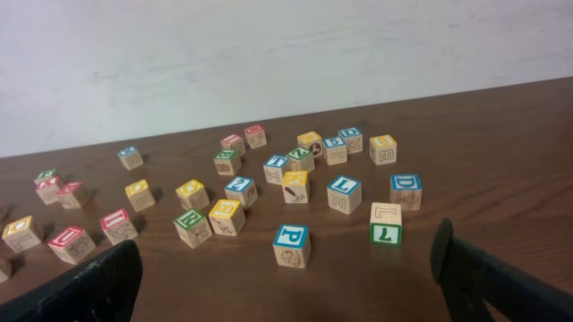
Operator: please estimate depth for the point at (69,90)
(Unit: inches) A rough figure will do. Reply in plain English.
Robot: The point at (69,90) sits 24 in from the camera.
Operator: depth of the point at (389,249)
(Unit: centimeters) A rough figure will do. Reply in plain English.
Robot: Measured from the camera, the point at (389,249) is 29 cm away.
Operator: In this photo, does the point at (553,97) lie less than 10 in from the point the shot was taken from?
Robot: No.
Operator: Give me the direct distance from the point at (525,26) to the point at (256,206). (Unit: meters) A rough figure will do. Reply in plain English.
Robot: In the real scene, the point at (525,26) and the point at (256,206) are separated by 0.59 m, point to point.
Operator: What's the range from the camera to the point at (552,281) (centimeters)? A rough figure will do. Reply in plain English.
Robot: Relative to the camera, the point at (552,281) sits at a depth of 24 cm.
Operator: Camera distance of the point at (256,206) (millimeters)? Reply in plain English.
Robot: The range from the camera to the point at (256,206) is 386 mm.
